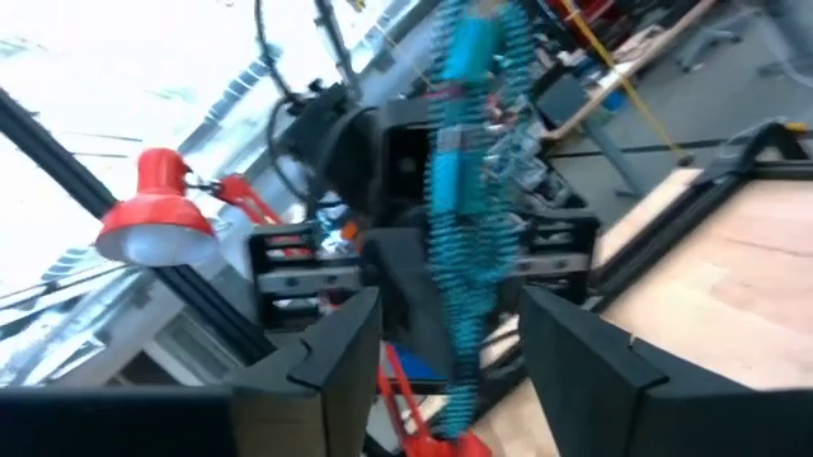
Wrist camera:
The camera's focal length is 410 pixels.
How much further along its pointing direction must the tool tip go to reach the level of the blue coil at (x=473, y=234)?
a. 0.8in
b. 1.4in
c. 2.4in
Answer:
b
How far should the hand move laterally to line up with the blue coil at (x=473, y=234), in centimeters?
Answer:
1.1cm to the right
